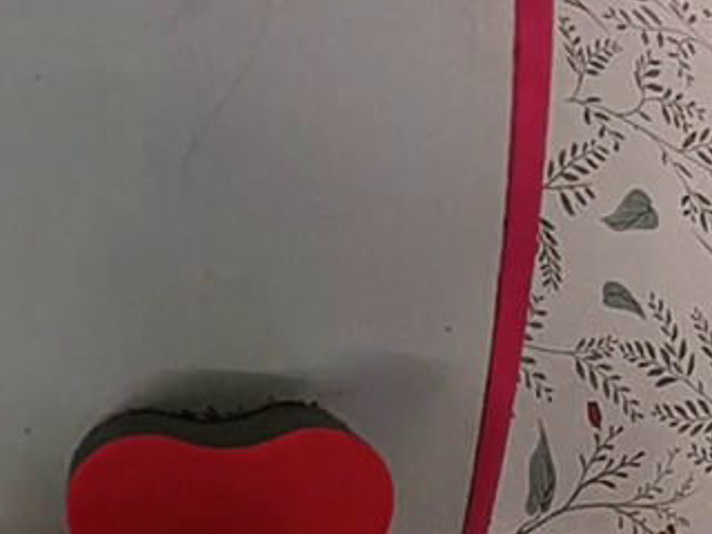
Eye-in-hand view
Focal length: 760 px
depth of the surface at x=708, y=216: 0.323 metres.
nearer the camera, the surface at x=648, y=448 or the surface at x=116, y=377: The surface at x=116, y=377.
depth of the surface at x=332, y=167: 0.090 metres.
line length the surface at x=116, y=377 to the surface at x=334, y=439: 0.029 metres.
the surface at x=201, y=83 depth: 0.078 metres.
